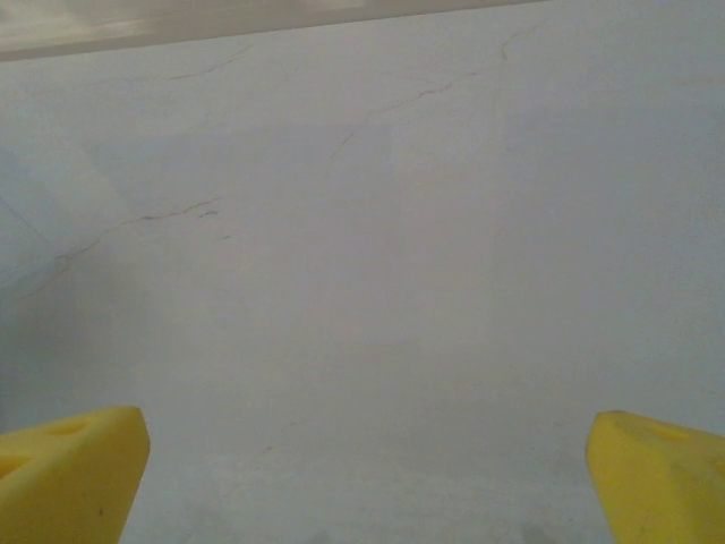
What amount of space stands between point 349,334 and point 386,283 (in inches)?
1.17

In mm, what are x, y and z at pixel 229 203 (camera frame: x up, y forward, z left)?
(39, 255, 75)

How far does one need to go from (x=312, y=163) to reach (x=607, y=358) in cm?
18.4

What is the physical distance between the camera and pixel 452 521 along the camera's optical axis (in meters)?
0.14

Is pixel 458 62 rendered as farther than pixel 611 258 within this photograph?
Yes

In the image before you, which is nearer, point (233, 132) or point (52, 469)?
point (52, 469)

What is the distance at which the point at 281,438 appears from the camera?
6.47 inches

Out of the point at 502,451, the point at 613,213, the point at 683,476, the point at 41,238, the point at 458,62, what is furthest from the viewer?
the point at 458,62

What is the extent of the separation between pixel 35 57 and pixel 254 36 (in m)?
0.26

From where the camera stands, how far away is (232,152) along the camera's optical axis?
286 mm

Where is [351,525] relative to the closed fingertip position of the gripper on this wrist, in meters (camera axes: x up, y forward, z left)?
(-0.048, 0.049, 0.004)

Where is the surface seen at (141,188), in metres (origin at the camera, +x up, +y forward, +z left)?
(0.052, 0.279, 0.138)

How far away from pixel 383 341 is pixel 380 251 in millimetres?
49

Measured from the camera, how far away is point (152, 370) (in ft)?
0.63

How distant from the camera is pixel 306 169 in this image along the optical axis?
26.2 centimetres

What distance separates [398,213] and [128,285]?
5.63 inches

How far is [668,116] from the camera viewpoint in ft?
0.77

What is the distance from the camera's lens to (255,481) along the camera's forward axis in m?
0.16

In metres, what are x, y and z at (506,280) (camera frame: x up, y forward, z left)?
(-0.004, 0.190, -0.063)

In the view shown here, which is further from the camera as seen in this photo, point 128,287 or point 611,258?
point 128,287

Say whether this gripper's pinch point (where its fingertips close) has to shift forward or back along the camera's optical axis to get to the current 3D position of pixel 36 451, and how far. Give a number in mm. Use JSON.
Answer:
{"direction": "back", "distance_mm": 23}

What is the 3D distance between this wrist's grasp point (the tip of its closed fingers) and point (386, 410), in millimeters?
73

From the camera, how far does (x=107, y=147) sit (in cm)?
31.9

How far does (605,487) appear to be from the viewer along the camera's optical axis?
0.09 metres

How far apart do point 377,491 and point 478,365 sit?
2.29 inches

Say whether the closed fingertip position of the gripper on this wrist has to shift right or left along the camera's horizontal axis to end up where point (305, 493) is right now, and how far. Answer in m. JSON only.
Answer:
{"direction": "left", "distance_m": 0.020}

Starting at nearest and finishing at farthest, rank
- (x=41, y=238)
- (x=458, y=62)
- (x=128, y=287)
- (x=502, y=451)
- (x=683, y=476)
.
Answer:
(x=683, y=476) < (x=502, y=451) < (x=128, y=287) < (x=41, y=238) < (x=458, y=62)
